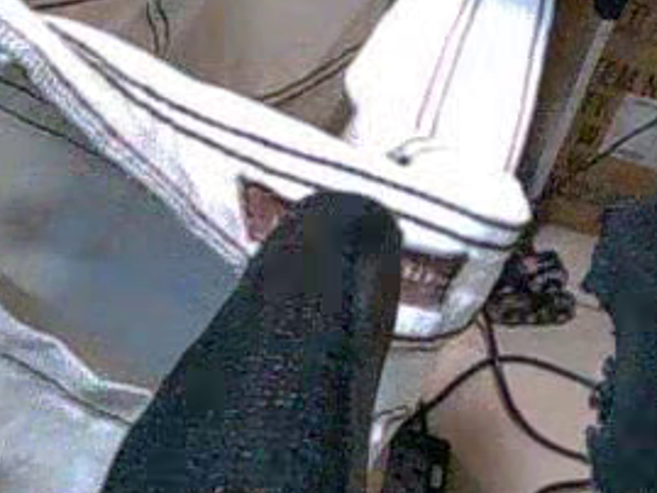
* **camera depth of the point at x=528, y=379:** 1.109 m.
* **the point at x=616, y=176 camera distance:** 1.201 m.
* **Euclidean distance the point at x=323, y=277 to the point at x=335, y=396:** 0.013 m.
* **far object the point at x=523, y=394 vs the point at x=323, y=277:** The point at x=523, y=394.
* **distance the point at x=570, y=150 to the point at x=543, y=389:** 0.294 m.
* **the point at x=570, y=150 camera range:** 1.186 m.
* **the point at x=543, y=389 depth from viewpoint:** 1.104 m.
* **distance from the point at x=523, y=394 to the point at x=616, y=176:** 0.305 m.
